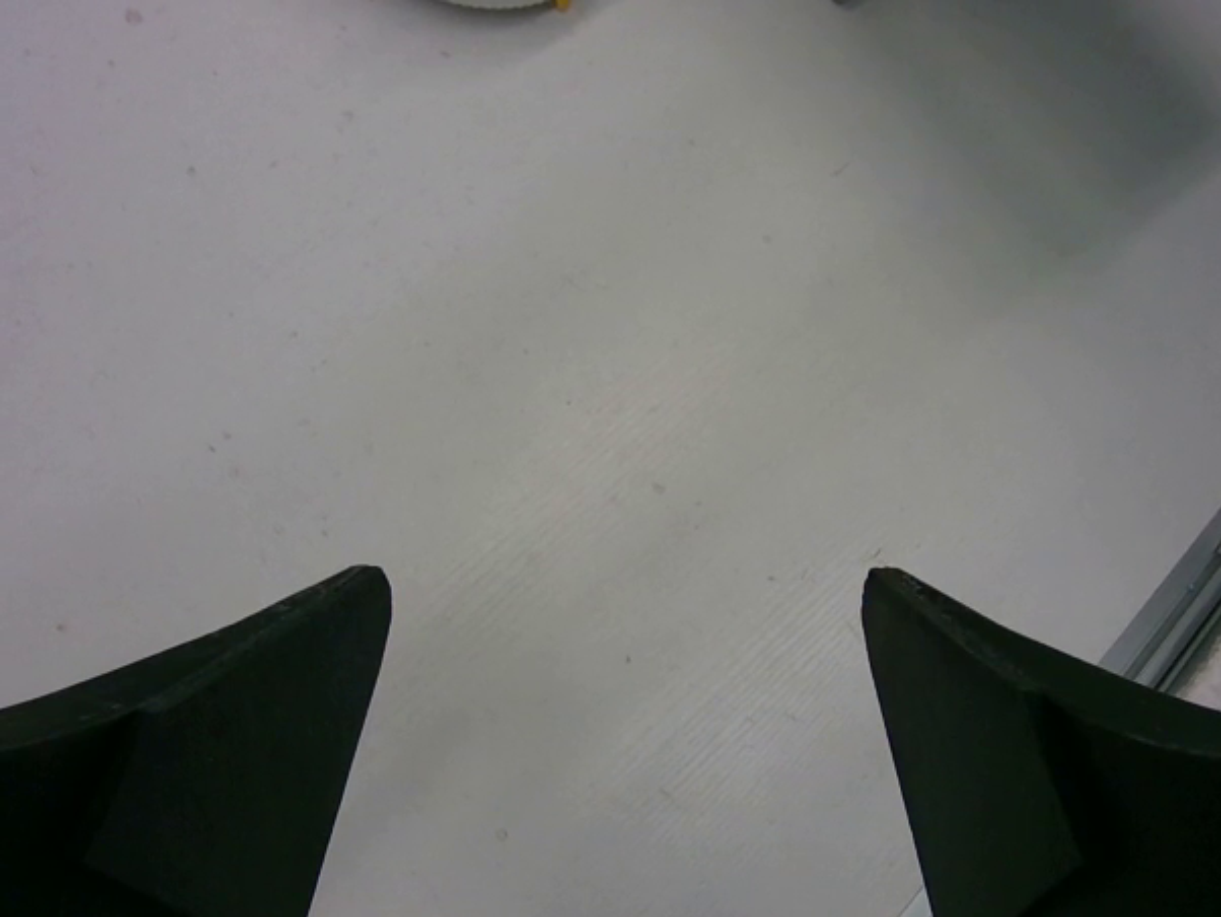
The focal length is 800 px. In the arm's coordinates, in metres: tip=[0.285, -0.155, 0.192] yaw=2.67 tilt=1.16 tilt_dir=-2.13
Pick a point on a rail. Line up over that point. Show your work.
Rail: pixel (1217, 567)
Going straight down, the gripper lands at: (553, 655)
Gap right in the image ~ 0.352 m
Gap up in the image ~ 0.049 m
Image right, in the arm's axes = (cos(yaw), sin(yaw)) = (cos(2.67), sin(2.67)) = (-0.891, 0.454)
Image up, in the arm's axes = (-sin(yaw), cos(yaw)) = (-0.454, -0.891)
Move = gap right * image right + gap up * image up = 0.352 * (-0.891, 0.454) + 0.049 * (-0.454, -0.891) = (-0.336, 0.116) m
New position = tip + move = (0.285, -0.155) + (-0.336, 0.116) = (-0.051, -0.039) m
Distance to move = sqrt((-0.336)**2 + 0.116**2) = 0.355 m
Lined up already (within 0.02 m)? 0.355 >= 0.02, so no
